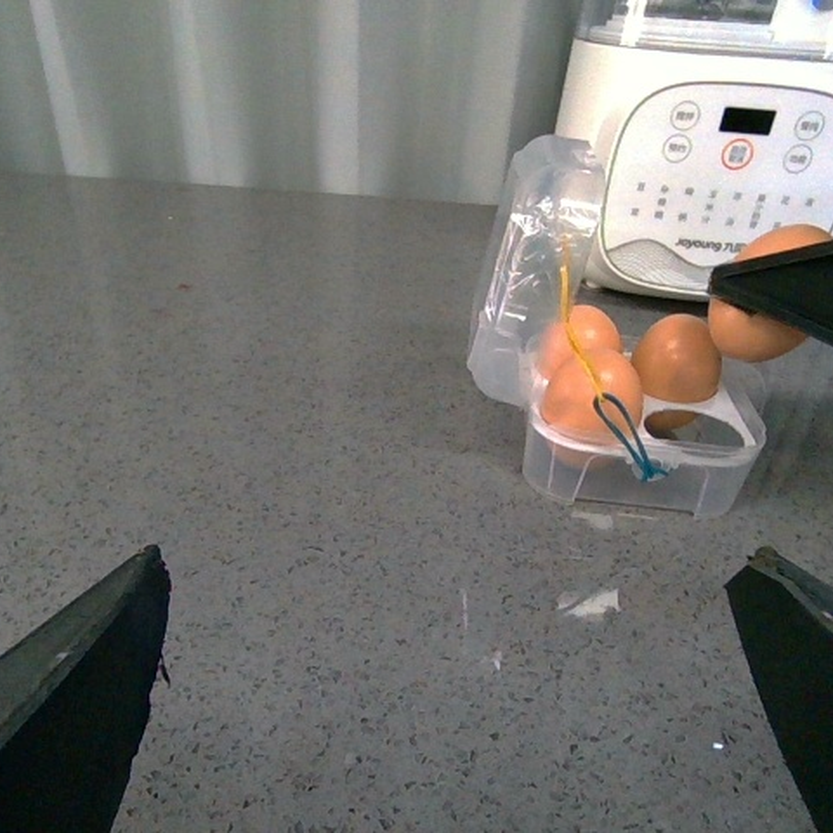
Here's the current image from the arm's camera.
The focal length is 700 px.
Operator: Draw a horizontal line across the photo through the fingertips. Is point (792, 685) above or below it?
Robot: below
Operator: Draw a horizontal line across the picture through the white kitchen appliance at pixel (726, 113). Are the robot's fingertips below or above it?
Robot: below
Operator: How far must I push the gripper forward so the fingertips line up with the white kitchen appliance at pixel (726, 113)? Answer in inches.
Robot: 15.3in
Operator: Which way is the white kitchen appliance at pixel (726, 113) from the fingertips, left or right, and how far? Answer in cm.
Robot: right 20.1cm
